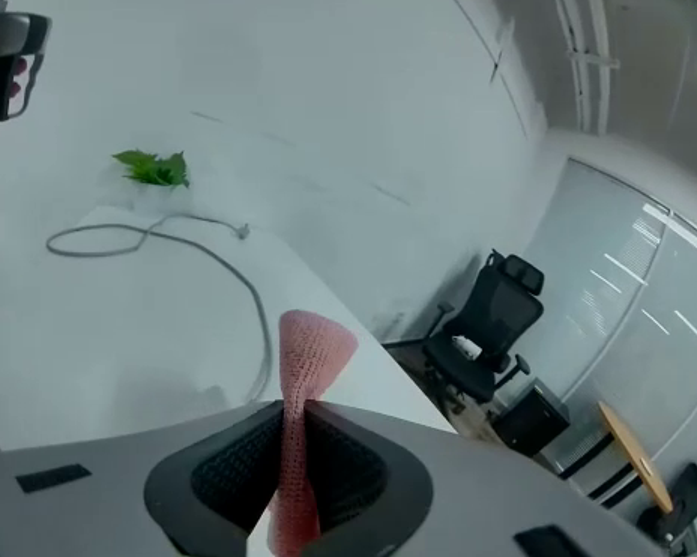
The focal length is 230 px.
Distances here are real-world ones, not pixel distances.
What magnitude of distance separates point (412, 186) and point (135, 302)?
1.195 meters

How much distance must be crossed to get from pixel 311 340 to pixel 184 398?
0.572ft

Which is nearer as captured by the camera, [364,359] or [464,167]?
[364,359]

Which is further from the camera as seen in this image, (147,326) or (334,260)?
(334,260)

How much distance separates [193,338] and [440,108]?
4.423 ft

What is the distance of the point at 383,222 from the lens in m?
1.134

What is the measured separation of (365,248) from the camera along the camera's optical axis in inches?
45.23

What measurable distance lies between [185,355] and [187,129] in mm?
635

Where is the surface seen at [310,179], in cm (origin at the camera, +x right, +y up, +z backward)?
(-13.2, 36.8, -79.6)

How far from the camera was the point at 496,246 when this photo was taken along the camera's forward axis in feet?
7.312

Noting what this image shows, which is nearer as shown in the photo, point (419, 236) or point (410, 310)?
point (419, 236)

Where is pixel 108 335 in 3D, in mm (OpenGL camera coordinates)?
(-272, -65, -168)

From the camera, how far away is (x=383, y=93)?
785 mm

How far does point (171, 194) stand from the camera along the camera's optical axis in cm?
52.0

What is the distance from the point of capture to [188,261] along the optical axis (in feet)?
1.260

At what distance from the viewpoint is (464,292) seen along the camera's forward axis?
2.331m

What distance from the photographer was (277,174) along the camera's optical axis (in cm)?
71.3

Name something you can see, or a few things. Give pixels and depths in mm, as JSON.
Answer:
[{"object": "cloth", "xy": [308, 349], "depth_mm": 110}]
